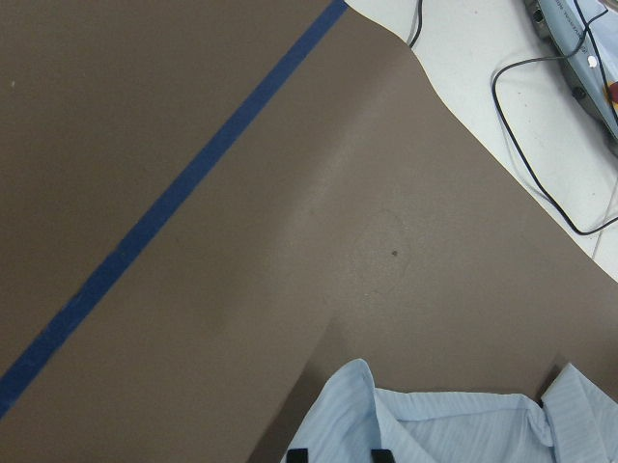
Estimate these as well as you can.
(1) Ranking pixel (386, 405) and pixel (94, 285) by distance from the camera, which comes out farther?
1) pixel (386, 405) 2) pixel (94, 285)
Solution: 1
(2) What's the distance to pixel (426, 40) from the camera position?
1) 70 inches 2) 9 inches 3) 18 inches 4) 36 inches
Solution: 3
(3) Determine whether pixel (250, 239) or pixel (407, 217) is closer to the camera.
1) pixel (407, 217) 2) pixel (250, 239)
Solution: 2
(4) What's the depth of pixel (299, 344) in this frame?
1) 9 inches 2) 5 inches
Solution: 1
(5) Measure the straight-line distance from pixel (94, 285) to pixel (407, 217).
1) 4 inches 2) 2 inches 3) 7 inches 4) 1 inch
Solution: 3
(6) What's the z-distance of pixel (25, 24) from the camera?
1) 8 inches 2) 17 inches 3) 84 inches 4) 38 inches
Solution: 1
